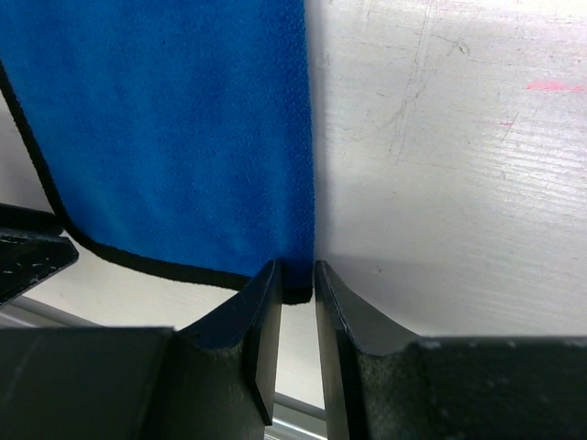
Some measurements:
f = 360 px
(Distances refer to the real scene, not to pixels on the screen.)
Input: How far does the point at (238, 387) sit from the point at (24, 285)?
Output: 0.143 m
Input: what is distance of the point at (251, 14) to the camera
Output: 0.111 m
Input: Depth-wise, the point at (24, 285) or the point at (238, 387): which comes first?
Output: the point at (238, 387)
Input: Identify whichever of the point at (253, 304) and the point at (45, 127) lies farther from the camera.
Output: the point at (45, 127)
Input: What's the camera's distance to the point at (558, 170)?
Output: 0.107 m
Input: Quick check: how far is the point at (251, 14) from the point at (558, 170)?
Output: 0.105 m
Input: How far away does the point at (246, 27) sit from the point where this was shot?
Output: 0.113 m
